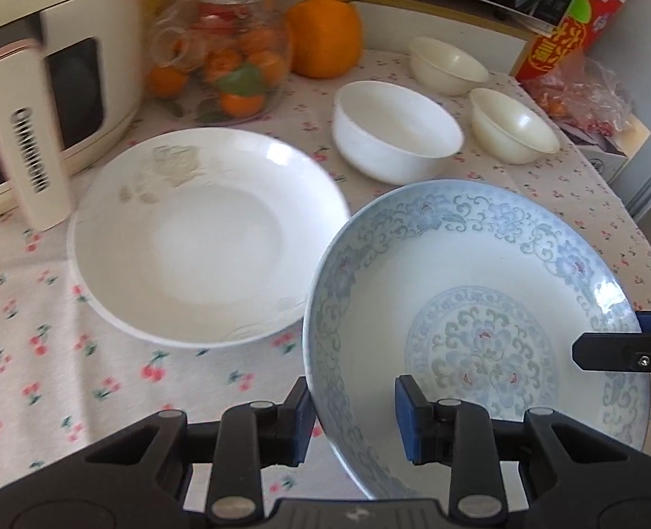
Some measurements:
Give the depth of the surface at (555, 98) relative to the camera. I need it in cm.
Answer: Roughly 72.3cm
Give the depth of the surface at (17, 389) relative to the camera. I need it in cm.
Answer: Roughly 17.9cm
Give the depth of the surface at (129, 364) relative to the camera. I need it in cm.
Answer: Roughly 20.7cm
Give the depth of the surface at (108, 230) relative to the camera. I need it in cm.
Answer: Roughly 24.4cm
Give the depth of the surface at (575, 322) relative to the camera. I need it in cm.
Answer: Roughly 18.2cm
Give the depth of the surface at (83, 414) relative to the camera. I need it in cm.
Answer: Roughly 18.3cm
